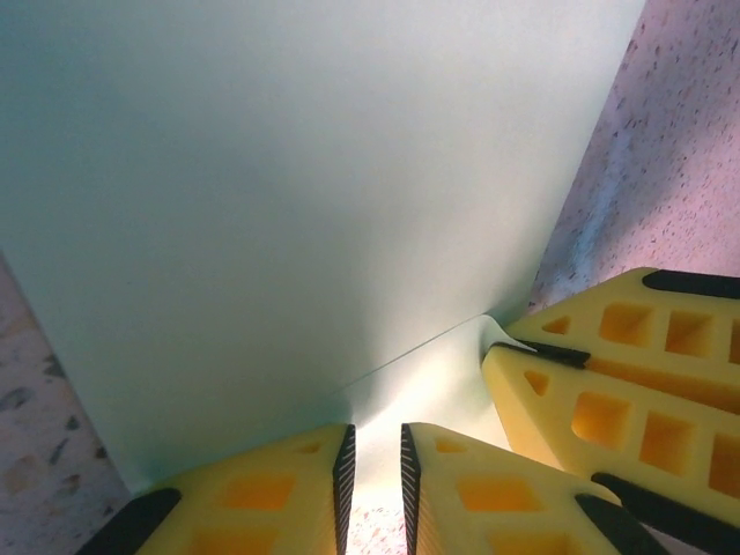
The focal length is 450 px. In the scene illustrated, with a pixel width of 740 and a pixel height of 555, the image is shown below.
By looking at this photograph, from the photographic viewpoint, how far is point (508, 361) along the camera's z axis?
0.345ft

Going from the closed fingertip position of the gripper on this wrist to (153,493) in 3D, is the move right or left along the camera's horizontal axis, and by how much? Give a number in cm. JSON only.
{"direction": "left", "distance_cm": 3.1}

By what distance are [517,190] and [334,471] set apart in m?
0.065

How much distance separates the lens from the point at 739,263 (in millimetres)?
353

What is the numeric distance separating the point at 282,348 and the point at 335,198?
0.025m

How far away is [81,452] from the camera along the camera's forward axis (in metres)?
0.056

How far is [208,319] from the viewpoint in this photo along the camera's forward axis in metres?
0.060

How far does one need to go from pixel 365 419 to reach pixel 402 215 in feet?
0.151

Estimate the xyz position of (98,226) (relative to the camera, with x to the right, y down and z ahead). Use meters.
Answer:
(-0.028, -0.005, 0.046)

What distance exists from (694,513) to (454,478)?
4.4 cm

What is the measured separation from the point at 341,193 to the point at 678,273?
3.36 inches

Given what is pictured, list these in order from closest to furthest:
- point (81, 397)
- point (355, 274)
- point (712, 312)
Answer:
point (81, 397)
point (355, 274)
point (712, 312)

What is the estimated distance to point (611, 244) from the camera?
0.146 metres

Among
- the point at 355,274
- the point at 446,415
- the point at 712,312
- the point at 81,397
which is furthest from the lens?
the point at 446,415

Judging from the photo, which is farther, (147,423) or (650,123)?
(650,123)

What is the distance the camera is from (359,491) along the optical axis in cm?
10.9

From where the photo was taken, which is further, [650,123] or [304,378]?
[650,123]

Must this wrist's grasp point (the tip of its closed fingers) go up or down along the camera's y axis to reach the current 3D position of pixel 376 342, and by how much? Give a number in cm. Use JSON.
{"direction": "up", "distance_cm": 2.2}

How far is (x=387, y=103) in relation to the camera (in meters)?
0.062

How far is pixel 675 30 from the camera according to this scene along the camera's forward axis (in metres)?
0.109

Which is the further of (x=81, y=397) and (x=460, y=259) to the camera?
(x=460, y=259)

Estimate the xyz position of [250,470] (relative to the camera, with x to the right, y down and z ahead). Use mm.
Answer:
(-18, 29, 68)

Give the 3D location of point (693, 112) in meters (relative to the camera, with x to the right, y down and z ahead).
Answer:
(0.102, -0.052, 0.141)

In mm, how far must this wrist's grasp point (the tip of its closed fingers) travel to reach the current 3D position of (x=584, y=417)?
46

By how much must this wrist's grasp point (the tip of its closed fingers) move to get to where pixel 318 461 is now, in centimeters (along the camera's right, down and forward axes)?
(-0.9, -0.5, -2.3)

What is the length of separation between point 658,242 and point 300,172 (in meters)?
0.176

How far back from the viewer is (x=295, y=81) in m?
0.053
